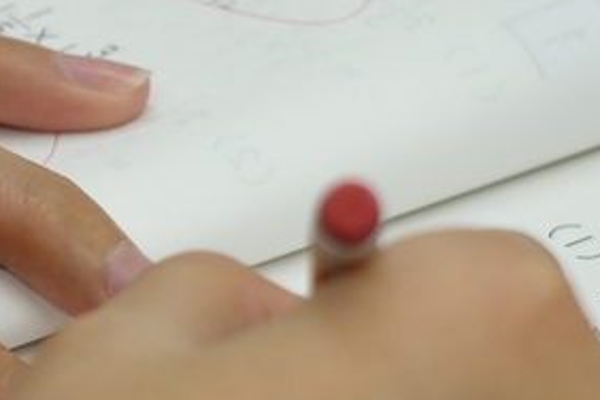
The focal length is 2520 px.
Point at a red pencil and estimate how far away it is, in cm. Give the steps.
Location: (343, 230)
Opposite edges: (315, 290), (362, 184)
Span in pixels = sqrt((362 - 315)^2 + (290 - 184)^2) = 116 px
True span ≈ 1.5 cm
Distance = focal length * true span / span in pixels = 2520 * 1.5 / 116 = 32.6 cm
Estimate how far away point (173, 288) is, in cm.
36.1
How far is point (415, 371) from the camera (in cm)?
33.8
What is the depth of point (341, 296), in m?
0.341
